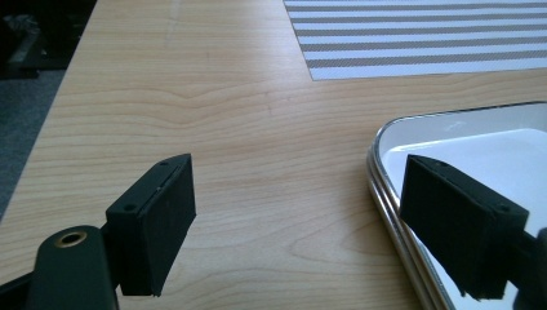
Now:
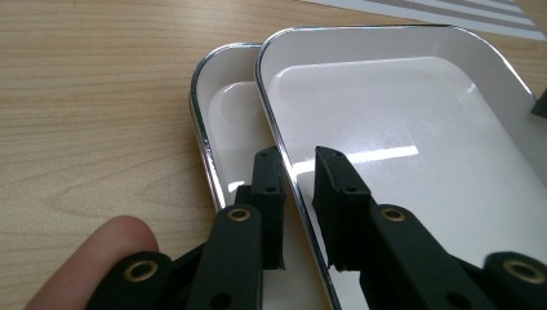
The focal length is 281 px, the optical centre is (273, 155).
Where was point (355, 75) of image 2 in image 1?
[492, 135]
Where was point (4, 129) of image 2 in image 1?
[253, 201]
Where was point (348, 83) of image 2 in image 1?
[487, 143]
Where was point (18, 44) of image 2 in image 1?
[248, 143]
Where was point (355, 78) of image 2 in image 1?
[492, 137]
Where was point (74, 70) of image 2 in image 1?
[280, 156]
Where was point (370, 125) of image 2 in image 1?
[519, 180]
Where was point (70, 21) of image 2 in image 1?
[270, 123]
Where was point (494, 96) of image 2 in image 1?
out of view
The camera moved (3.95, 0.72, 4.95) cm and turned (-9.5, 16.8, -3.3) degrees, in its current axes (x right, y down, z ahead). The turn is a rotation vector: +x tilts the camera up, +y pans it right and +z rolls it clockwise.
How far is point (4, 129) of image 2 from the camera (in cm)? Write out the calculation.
In image 1: (253, 201)
Lens distortion: small
Corrected for the turn = (253, 201) rotated by (9.5, -16.8, 3.3) degrees = (165, 151)
Shift in x = 165 − 4 = 161 px
Pixels from centre = 165 − 273 = -108 px
Depth = (focal length × move right − pixels from centre × move ahead) / shift = (281 × 3.95 − (-108) × 4.95) / 161 = (1109.95 − (-534.6)) / 161 = 1644.55 / 161 = 10.2 cm
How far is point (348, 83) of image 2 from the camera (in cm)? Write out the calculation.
In image 1: (487, 143)
Lens distortion: small
Corrected for the turn = (487, 143) rotated by (9.5, -16.8, 3.3) degrees = (382, 109)
Shift in x = 382 − 348 = 34 px
Pixels from centre = 382 − 273 = 109 px
Depth = (focal length × move right − pixels from centre × move ahead) / shift = (281 × 3.95 − 109 × 4.95) / 34 = (1109.95 − 539.55) / 34 = 570.4 / 34 = 16.8 cm
